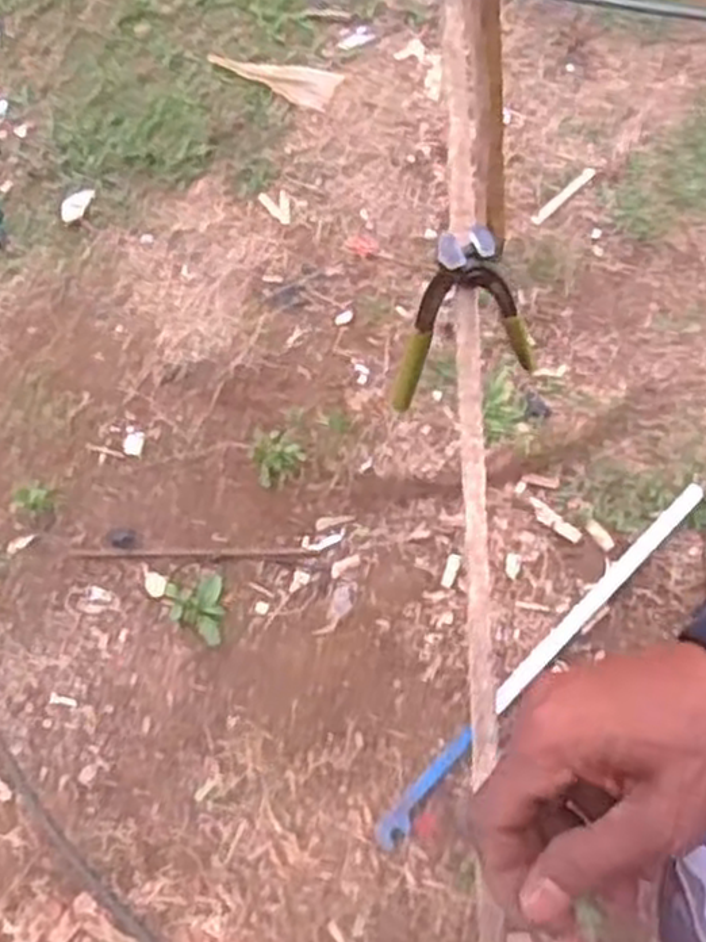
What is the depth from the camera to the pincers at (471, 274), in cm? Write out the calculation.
Edge pixels: (490, 230), (395, 410)
Physical span across the view ≈ 13.1 cm
Span in the image = √((490 − 395)² + (410 − 230)²) = 204 px
Focal length ≈ 1020 px
Distance from the camera = focal length × physical span ÷ span in the image = 1020 × 13.1 ÷ 204 = 65.5 cm
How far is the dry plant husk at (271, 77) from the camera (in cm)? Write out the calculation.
Edge pixels: (207, 57), (343, 82)
Physical span across the view ≈ 23.5 cm
Span in the image = √((343 − 207)² + (82 − 57)²) = 138 px
Distance from the camera = focal length × physical span ÷ span in the image = 1020 × 23.5 ÷ 138 = 173.7 cm
